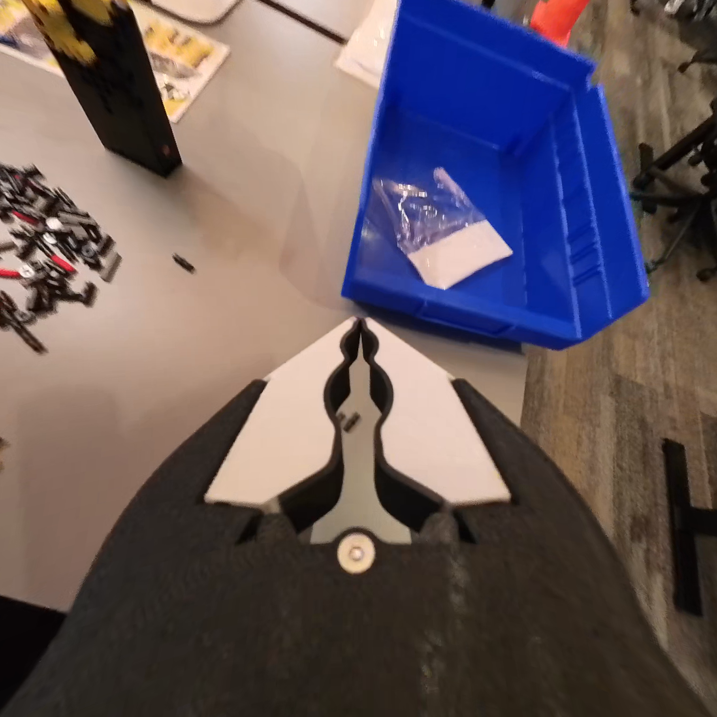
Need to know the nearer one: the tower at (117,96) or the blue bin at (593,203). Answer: the tower
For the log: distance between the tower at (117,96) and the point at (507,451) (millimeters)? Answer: 319 mm
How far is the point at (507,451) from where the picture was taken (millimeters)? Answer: 74 mm
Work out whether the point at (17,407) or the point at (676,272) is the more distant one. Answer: the point at (676,272)
